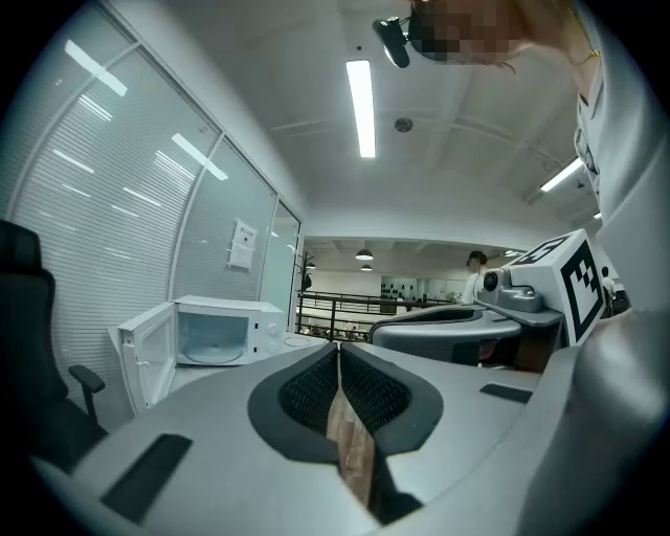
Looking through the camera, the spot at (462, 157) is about 6.8 ft away.
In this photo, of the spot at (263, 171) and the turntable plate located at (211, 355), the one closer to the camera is the turntable plate located at (211, 355).
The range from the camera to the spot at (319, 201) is 9.8 ft.
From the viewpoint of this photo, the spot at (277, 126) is 5.0 ft away.
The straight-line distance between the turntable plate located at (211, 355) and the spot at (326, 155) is 10.1 ft.
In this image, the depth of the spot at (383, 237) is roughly 8.8 ft.
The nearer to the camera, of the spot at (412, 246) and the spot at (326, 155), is the spot at (326, 155).
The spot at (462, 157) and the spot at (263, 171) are 10.7 ft apart.
